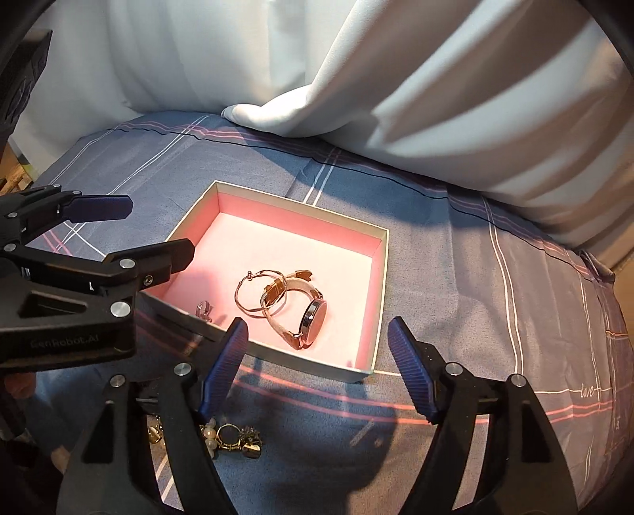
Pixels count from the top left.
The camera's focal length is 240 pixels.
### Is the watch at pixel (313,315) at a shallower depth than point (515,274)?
Yes

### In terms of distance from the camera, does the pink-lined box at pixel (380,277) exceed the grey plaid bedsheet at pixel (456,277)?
No

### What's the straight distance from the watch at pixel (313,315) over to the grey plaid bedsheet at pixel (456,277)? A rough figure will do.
18cm

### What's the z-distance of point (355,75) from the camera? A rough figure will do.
20cm

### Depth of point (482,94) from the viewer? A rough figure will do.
19cm

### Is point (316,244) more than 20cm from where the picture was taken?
Yes

